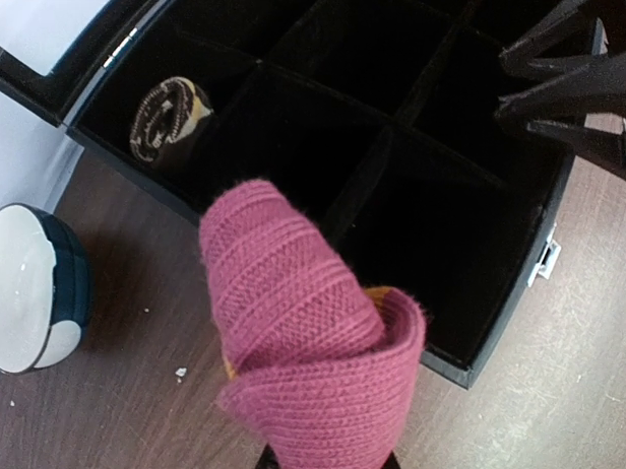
Which is nearer to us in this shot, the white-and-blue bowl at pixel (36, 288) or the magenta sock roll at pixel (305, 371)?
A: the white-and-blue bowl B: the magenta sock roll
B
Which is nearer to us in this shot, the spot at (266, 433) or the spot at (593, 111)?
A: the spot at (266, 433) B: the spot at (593, 111)
A
Which is nearer to us in this shot, the spot at (85, 72) or the spot at (531, 302)?
A: the spot at (85, 72) B: the spot at (531, 302)
A
